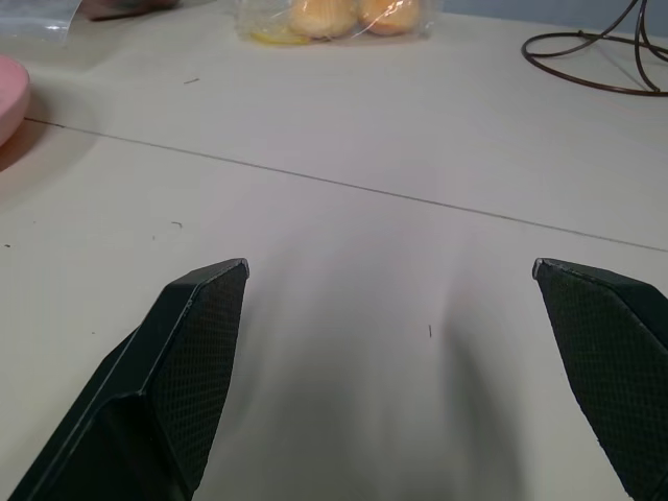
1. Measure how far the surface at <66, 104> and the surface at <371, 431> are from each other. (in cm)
30.6 cm
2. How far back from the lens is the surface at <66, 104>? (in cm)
29.3 cm
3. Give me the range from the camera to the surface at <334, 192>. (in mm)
231 mm
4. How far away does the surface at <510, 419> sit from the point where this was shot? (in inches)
5.3 in
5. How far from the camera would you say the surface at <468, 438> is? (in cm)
13.0 cm
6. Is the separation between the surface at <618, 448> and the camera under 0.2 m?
yes
